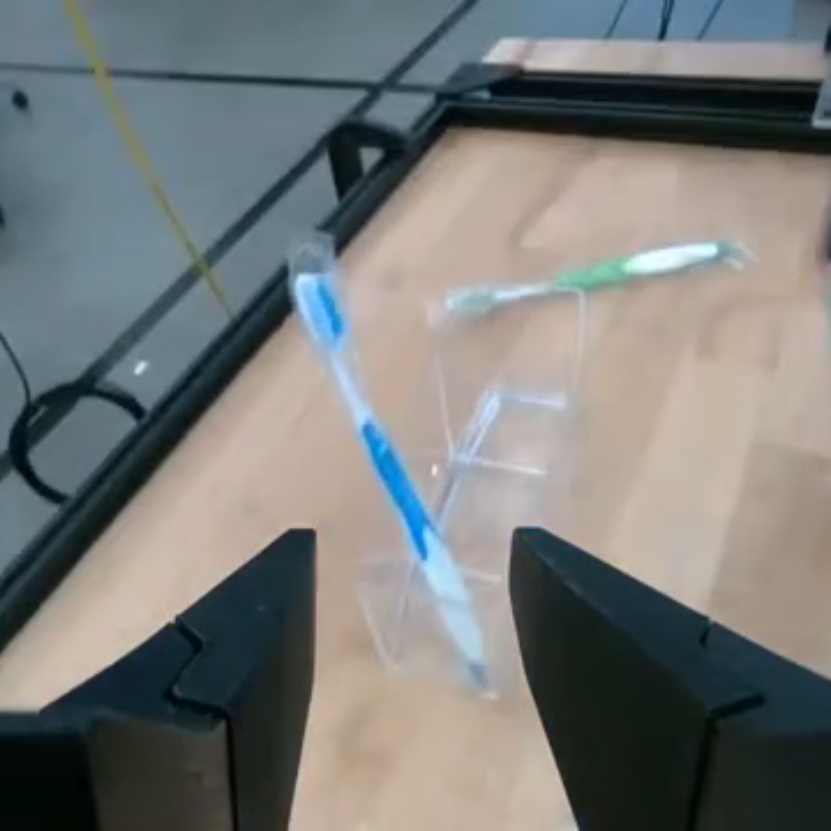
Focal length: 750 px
Input: To nest the green toothbrush at (589,275) onto the blue toothbrush at (382,472), which horizontal direction must the green toothbrush at (589,275) move as the camera sees it: left or right?
[a] right
[b] left
Output: [b]
Input: From the viewpoint of someone looking out from the camera, is the green toothbrush at (589,275) on their left or right?
[a] right
[b] left
Output: [a]
Input: Using top-left origin pixel coordinates, which of the green toothbrush at (589,275) or the blue toothbrush at (382,472) has the maximum vertical coordinate?
[a] the blue toothbrush
[b] the green toothbrush
Output: [a]
Input: If pixel size alone were used to judge real size, would that method underestimate or overestimate the blue toothbrush at (382,472) relative to the green toothbrush at (589,275)?
[a] overestimate
[b] underestimate
Output: [a]
